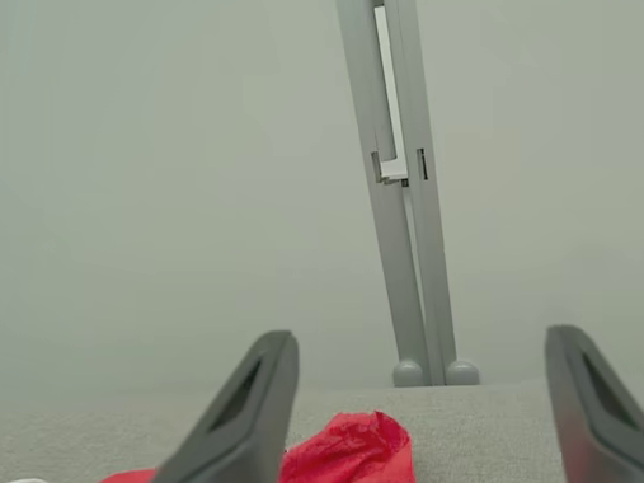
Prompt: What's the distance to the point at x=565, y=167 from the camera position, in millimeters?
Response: Depth: 654 millimeters.

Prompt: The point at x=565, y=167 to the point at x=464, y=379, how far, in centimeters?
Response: Somewhere around 28.2 centimeters.

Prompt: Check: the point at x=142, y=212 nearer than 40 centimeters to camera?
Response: No.

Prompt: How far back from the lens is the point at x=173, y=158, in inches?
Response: I'd say 31.5 inches.

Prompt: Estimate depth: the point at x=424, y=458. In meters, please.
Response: It's about 0.369 meters away.

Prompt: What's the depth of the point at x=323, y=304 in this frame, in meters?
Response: It's roughly 0.799 meters from the lens.

